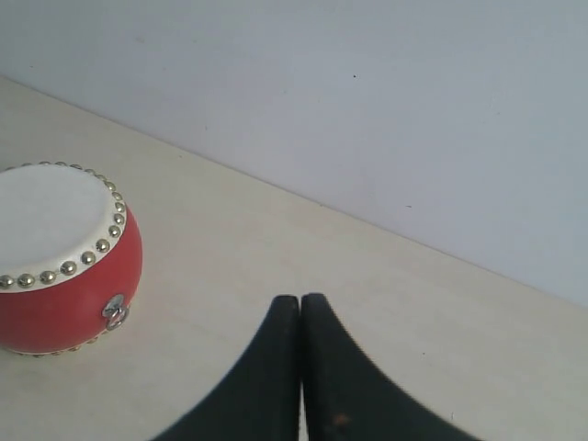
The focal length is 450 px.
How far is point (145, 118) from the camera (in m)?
0.58
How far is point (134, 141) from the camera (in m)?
0.57
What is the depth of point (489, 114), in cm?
40.1
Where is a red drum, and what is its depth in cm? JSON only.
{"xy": [56, 258], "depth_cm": 30.4}
